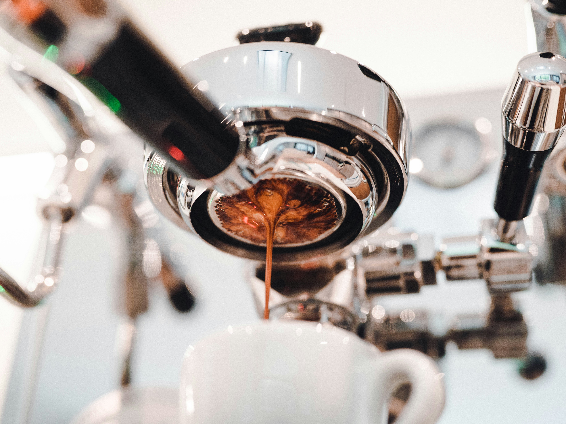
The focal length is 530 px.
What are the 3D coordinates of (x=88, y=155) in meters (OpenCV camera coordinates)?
(-0.17, -0.05, 0.45)

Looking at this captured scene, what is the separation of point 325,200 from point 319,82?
0.07m

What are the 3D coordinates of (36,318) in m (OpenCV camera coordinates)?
(-0.23, 0.10, 0.50)

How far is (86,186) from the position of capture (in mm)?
436

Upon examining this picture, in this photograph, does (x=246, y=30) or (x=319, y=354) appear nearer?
(x=319, y=354)

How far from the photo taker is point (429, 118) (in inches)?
20.9

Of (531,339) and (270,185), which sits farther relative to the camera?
(531,339)

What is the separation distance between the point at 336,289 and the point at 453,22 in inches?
11.1

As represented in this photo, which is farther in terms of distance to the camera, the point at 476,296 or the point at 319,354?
the point at 476,296

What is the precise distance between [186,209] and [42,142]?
17.3 inches

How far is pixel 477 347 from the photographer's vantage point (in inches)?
14.8

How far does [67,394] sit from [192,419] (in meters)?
0.26

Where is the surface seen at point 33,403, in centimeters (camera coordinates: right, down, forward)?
(-21, 16, 44)

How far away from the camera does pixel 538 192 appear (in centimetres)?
44

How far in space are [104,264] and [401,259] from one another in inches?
11.7

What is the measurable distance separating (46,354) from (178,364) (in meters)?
0.13

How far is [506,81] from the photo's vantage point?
0.54 meters

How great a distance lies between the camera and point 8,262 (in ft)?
1.86

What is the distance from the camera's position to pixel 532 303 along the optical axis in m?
0.39

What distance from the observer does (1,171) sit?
0.65 meters

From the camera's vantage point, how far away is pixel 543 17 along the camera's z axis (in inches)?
13.3

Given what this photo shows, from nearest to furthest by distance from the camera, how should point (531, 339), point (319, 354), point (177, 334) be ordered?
point (319, 354) < point (531, 339) < point (177, 334)

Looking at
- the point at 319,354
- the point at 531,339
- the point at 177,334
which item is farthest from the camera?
the point at 177,334
